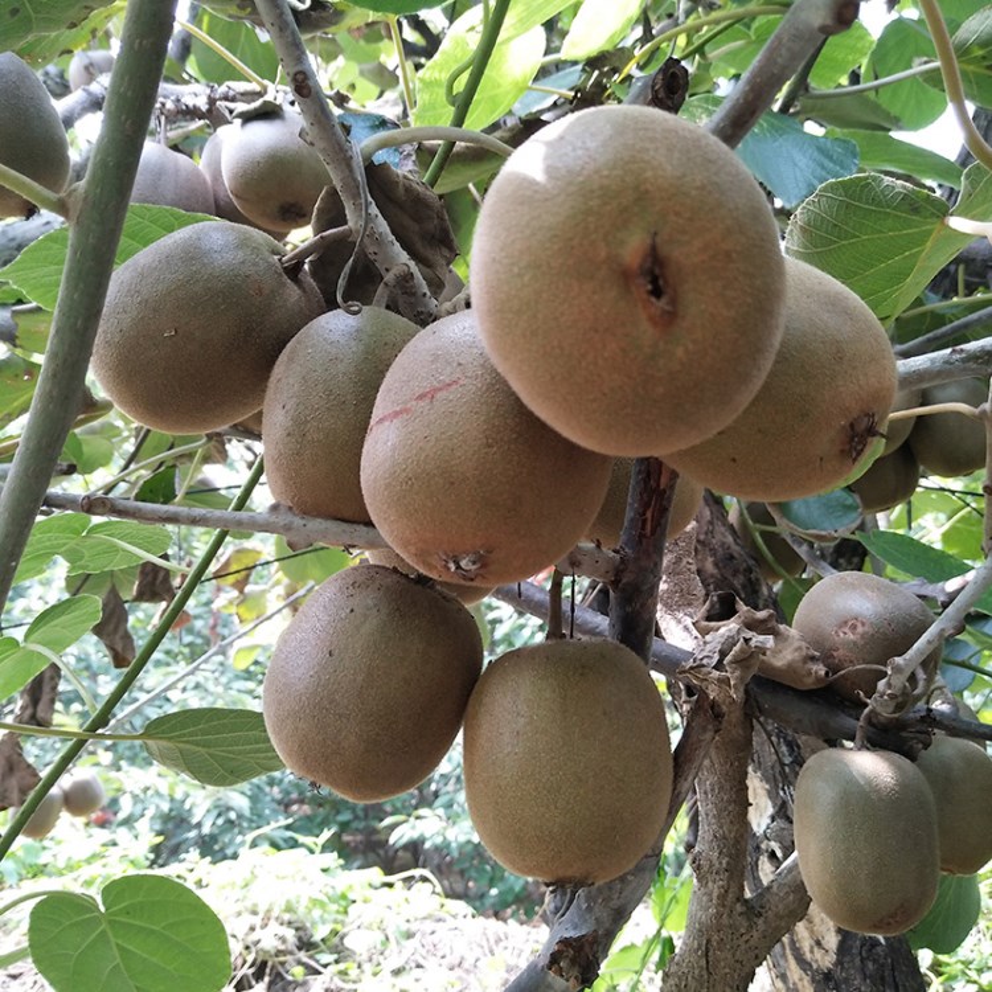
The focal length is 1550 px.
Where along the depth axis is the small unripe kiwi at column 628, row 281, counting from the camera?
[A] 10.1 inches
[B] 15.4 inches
A
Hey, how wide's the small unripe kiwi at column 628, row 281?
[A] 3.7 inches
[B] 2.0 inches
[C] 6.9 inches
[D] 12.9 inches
B
